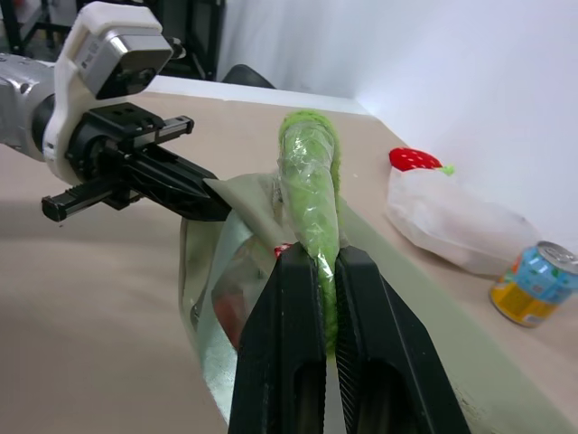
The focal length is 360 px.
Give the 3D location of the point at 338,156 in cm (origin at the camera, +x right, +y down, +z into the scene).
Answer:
(1.7, -1.9, 11.4)

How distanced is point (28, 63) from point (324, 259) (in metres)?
0.259

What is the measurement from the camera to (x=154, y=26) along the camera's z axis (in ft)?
0.646

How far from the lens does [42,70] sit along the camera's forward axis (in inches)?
9.09

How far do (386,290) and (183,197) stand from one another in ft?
0.518

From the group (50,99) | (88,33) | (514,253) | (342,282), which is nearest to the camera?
(342,282)

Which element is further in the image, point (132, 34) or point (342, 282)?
point (132, 34)

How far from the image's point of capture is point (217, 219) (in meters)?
0.206

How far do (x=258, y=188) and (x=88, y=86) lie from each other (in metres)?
0.117

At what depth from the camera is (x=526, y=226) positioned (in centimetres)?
45.6

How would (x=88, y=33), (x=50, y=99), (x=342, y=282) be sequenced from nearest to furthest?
(x=342, y=282) → (x=88, y=33) → (x=50, y=99)

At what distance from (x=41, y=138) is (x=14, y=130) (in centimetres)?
2.3

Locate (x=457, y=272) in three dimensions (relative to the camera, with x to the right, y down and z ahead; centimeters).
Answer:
(22.7, 7.4, 46.7)

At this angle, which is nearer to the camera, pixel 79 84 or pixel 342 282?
pixel 342 282

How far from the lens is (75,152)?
0.217 m

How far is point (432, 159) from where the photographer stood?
24.92 inches

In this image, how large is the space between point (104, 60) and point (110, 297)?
20.9 cm

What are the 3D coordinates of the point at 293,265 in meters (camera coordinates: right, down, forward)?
(0.002, 0.011, 0.078)

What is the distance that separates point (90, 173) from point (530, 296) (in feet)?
1.464

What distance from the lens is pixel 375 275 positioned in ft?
0.250

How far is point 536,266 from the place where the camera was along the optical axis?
387 mm

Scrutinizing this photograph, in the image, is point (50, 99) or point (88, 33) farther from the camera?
point (50, 99)

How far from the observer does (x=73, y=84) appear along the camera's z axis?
0.197 metres
